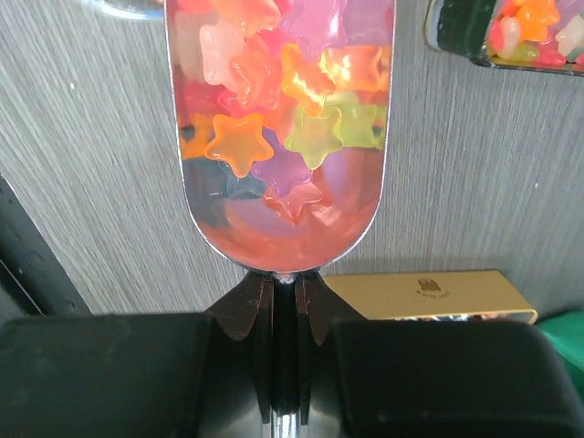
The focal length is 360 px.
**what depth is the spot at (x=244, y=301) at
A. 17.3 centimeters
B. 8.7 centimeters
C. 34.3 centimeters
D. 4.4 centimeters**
B. 8.7 centimeters

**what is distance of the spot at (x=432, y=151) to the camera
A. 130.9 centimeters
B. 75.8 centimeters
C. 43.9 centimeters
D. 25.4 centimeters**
D. 25.4 centimeters

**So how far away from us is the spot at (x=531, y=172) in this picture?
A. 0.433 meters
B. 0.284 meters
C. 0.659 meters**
B. 0.284 meters

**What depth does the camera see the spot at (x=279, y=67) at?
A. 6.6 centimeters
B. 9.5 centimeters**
B. 9.5 centimeters

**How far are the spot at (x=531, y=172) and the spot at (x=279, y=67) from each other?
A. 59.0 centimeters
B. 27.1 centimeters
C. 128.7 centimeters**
B. 27.1 centimeters

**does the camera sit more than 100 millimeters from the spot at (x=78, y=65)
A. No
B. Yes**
B. Yes

